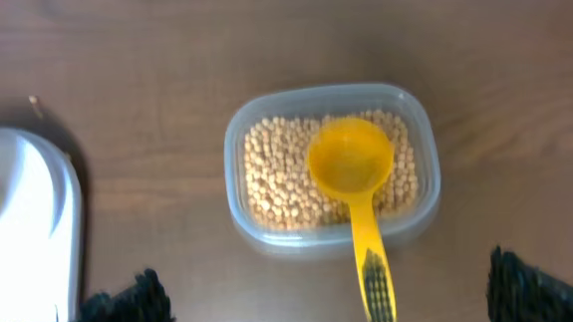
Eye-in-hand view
<question>how much further does the gripper need to advance to be level with the small yellow plastic scoop
Measure in cm.</question>
<answer>Roughly 17.5 cm ahead of the tips.</answer>
<question>how much further does the gripper need to advance to be level with the white scale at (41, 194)
Measure in cm.</question>
<answer>Roughly 16.7 cm ahead of the tips.</answer>
<question>Tell me the sideways distance I'd have to cover to line up with the small yellow plastic scoop. Measure in cm.</question>
<answer>Best guess: 2.7 cm right.</answer>
<question>can u tell if the white scale is left or right of gripper</question>
<answer>The answer is left.</answer>
